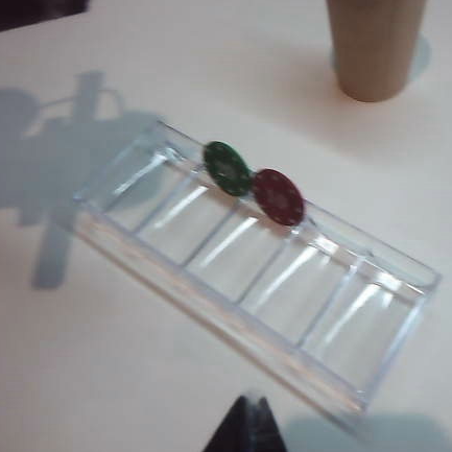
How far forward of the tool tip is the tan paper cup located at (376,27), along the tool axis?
23.5 centimeters

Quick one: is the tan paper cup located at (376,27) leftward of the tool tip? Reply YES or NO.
NO

